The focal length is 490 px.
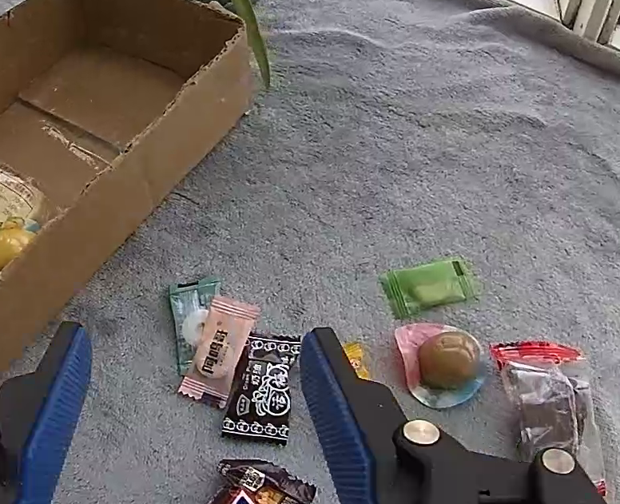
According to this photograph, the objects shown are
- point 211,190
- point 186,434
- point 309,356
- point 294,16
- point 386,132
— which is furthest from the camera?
point 294,16

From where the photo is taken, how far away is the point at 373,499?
73 mm

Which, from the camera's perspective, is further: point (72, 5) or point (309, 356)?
point (72, 5)

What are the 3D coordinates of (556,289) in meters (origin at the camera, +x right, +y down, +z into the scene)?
(0.139, 0.023, 0.249)

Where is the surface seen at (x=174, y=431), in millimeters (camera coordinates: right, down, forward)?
(-57, 81, 202)

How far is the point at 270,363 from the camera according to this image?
0.214 m

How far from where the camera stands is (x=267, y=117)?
0.300m

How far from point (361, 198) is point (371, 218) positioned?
1.4cm

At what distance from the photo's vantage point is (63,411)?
87 mm

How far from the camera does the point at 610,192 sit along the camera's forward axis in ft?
0.939

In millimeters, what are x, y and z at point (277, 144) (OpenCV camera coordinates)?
(-19, -64, 289)

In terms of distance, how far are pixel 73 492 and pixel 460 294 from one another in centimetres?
20.6

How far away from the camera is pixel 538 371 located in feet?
0.666

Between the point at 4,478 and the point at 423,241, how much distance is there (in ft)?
0.755

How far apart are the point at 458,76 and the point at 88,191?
269mm

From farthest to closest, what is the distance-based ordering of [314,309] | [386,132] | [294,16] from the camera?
[294,16], [386,132], [314,309]

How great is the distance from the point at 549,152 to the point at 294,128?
0.174 metres

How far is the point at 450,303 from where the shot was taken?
243 mm

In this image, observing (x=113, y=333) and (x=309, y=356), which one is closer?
(x=309, y=356)

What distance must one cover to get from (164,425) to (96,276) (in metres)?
0.087

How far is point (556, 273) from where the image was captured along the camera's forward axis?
0.834 feet

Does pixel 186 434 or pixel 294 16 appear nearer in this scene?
pixel 186 434

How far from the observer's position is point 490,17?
367 mm
